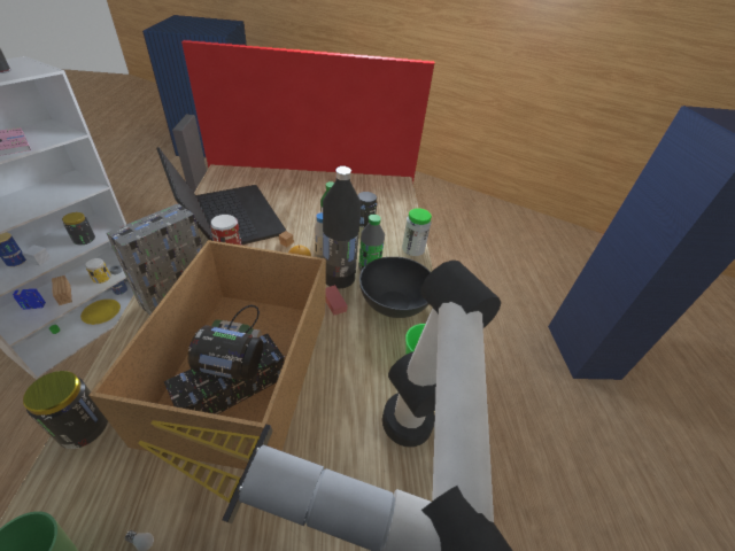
Q: Check whether the bowl at (x=394, y=286) lies at a greater depth than the point at (x=131, y=393).
A: yes
Q: Who's closer to the camera, the jar at (x=64, y=409) or the bottle at (x=341, y=231)?
A: The jar is closest.
Q: How far away from the viewer does the block at (x=334, y=301) sit?
A: Its depth is about 93.6 cm.
